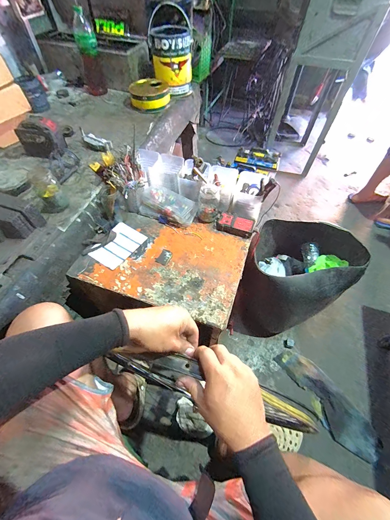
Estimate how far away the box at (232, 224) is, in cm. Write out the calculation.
Opposite edges: (216, 220), (253, 230)
Real size ≈ 11.6 cm
Apparent size = √((253 - 216)² + (230 - 220)²) = 38 px
Focal length ≈ 230 px
Distance = focal length · real size / apparent size = 230 · 11.6 / 38 = 70.2 cm
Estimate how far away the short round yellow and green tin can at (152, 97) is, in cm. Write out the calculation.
Opposite edges: (129, 95), (170, 95)
Real size ≈ 17.2 cm
Apparent size = 170 - 129 = 41 px
Distance = focal length · real size / apparent size = 230 · 17.2 / 41 = 96.5 cm
